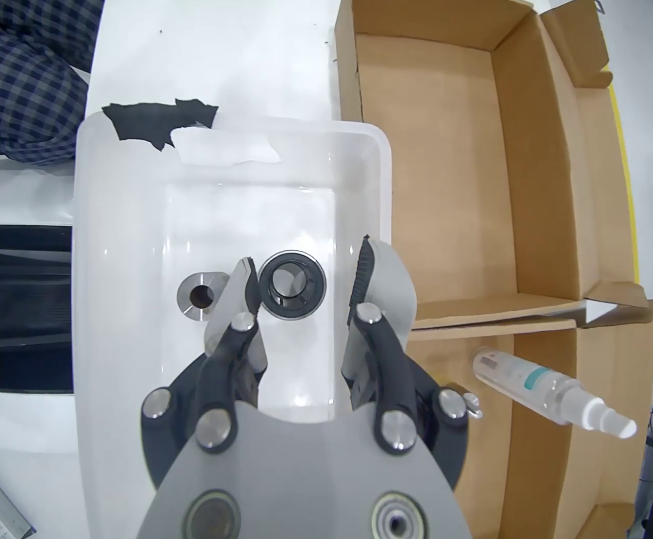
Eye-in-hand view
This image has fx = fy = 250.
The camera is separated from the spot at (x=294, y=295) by 186mm.
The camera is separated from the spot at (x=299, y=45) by 250mm.
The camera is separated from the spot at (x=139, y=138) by 153mm.
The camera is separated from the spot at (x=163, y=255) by 229mm.
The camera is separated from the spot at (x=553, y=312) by 224mm.
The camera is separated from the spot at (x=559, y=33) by 246mm.
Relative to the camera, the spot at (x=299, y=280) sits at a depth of 186mm.
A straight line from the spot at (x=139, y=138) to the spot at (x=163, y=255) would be 112mm long.
